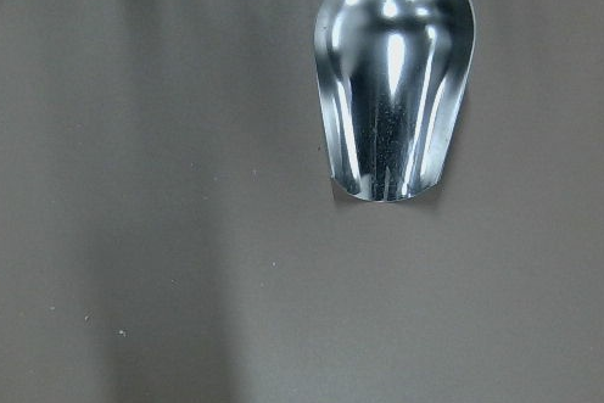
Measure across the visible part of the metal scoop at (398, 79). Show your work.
Physical size ≈ 9.2 cm
Edges: (318, 79), (465, 79)
Apparent size = 465 - 318 = 147 px
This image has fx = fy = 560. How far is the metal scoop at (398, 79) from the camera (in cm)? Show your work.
Depth = focal length * physical size / apparent size = 560 * 9.2 / 147 = 35.0 cm
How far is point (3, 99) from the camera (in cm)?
38.6
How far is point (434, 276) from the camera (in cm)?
37.6
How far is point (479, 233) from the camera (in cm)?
37.4
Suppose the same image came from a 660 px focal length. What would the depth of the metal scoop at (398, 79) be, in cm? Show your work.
Depth = focal length * physical size / apparent size = 660 * 9.2 / 147 = 41.3 cm
